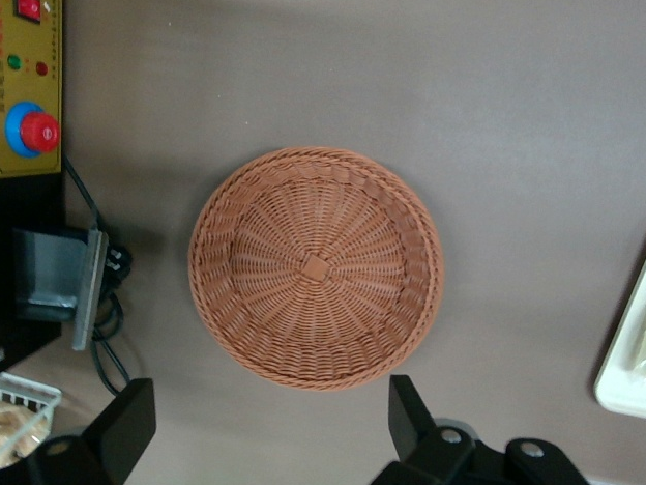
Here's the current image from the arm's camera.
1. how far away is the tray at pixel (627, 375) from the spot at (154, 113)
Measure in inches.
~26.8 in
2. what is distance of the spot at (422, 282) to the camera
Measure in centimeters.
Approximately 46.3 cm.
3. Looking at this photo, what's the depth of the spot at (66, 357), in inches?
Around 22.8 in.
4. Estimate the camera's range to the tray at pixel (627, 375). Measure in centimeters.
The camera is 51.3 cm from the tray at pixel (627, 375).
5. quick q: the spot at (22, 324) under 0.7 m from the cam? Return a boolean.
True
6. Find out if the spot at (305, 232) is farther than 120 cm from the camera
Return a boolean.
False
